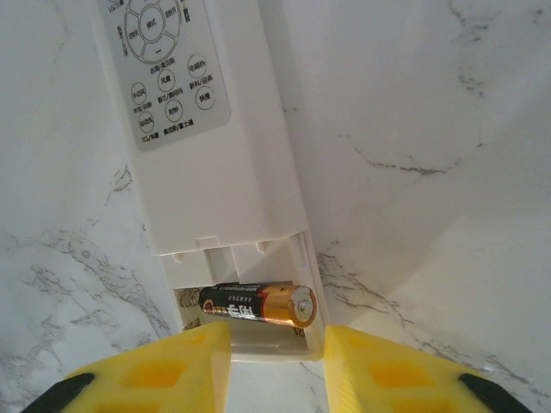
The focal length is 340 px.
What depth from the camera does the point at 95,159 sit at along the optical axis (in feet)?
0.454

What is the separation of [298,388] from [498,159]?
9.3cm

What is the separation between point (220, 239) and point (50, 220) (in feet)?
0.365

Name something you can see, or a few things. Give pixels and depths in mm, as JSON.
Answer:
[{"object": "white remote control", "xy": [215, 146], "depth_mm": 91}, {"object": "batteries", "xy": [258, 303], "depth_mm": 92}]

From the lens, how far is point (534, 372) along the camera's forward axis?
84mm

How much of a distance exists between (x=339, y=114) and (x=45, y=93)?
130mm

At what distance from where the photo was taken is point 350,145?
0.306 ft

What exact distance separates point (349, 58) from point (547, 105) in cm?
4.6

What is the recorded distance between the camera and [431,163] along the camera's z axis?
85 millimetres

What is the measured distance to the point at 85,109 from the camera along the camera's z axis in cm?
13.6

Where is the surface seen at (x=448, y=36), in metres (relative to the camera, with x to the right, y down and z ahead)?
(0.041, -0.041, 0.079)

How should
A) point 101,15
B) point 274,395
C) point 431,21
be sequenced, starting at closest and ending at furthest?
point 431,21 → point 101,15 → point 274,395

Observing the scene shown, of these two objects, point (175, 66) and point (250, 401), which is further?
point (250, 401)

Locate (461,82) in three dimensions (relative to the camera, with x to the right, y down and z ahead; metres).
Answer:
(0.044, -0.030, 0.079)

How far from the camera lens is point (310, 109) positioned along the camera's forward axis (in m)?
0.096

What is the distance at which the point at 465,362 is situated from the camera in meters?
0.091

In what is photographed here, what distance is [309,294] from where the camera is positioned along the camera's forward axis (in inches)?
3.60

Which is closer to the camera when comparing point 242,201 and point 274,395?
point 242,201
